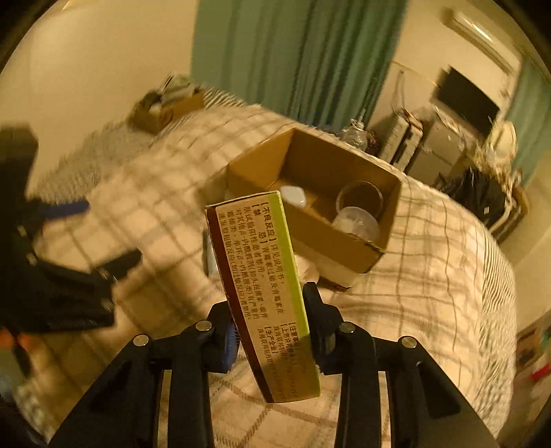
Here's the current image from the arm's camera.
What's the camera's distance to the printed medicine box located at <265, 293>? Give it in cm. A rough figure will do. Around 8 centimeters.
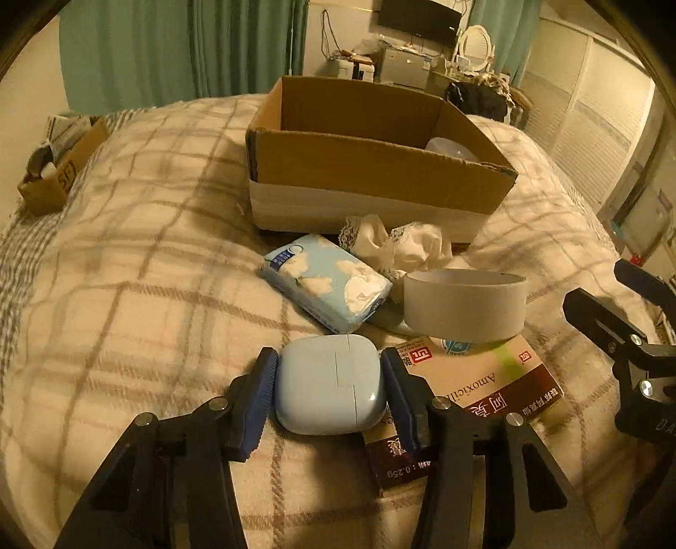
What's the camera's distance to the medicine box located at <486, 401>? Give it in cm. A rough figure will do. Around 10 centimeters.
